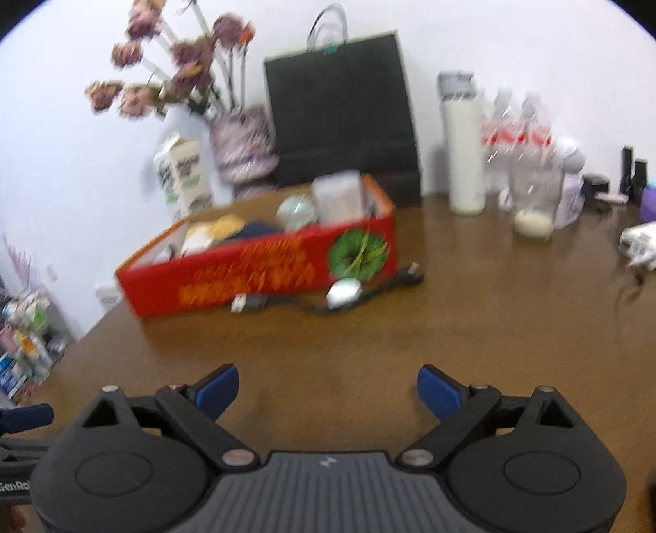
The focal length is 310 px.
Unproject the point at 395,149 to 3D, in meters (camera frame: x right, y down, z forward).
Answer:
(0.111, -0.247, 0.469)

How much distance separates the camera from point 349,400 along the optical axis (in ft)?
0.61

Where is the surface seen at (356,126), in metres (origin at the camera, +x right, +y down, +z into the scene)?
(0.045, -0.289, 0.464)

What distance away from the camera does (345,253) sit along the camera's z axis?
286mm

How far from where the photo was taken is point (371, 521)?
1.54 inches

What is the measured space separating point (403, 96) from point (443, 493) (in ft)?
1.72

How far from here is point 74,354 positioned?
11.67 inches

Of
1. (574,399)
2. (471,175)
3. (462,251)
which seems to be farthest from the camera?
(471,175)

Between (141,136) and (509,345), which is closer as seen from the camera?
(509,345)

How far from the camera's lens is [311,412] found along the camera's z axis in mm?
184

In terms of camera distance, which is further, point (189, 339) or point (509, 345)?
point (189, 339)

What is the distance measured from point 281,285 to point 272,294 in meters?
0.01

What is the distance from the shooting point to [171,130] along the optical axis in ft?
2.05

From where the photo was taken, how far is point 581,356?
0.16 meters

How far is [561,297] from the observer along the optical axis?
0.23 m

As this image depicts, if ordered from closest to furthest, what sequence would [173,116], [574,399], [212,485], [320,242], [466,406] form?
[212,485] → [466,406] → [574,399] → [320,242] → [173,116]

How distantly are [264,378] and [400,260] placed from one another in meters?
0.21

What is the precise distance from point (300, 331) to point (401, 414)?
0.397ft

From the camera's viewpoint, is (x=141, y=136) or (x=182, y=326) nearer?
(x=182, y=326)

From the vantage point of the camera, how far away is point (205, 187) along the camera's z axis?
1.735ft

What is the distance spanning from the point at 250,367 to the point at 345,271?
13.0 centimetres

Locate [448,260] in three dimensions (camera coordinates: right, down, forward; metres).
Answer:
(0.133, -0.038, 0.322)

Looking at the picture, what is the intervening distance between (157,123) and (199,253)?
24.39 inches
